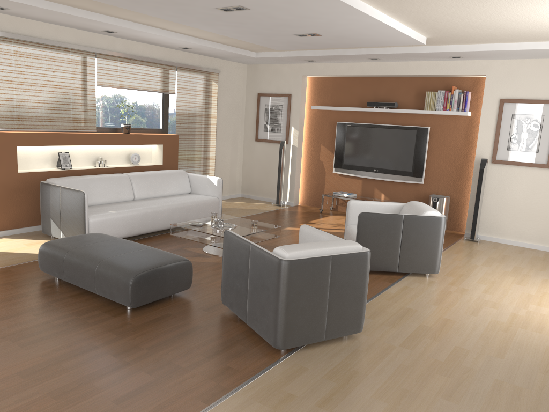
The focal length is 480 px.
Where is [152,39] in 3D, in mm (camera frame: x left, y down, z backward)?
(1675, -2286, -6529)

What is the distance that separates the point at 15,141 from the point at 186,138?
285 cm

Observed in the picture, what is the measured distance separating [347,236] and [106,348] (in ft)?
9.96

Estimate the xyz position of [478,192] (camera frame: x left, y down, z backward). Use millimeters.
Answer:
(-2838, -190, -6613)

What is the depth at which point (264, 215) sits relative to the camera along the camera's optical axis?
25.0 ft

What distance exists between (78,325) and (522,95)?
19.9 ft

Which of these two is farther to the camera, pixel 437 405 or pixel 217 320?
pixel 217 320

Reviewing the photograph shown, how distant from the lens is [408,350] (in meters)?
3.32

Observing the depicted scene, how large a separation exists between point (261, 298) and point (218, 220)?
231cm

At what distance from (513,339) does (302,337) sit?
1683 mm

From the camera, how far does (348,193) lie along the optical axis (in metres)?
8.03

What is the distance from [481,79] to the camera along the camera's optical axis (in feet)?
22.6

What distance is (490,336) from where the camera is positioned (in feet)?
11.9

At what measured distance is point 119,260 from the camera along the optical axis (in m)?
3.80

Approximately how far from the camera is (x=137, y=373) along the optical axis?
111 inches

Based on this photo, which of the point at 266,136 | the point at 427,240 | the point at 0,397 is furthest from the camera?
the point at 266,136

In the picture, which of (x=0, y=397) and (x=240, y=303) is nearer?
(x=0, y=397)

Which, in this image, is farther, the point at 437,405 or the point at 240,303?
the point at 240,303

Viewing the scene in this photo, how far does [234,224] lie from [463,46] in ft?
11.9

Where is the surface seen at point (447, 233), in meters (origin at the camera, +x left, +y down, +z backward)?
(-2.60, 0.41, -7.14)

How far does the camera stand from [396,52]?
255 inches

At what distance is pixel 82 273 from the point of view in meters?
3.87

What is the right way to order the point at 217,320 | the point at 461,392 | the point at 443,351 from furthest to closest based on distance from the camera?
the point at 217,320
the point at 443,351
the point at 461,392
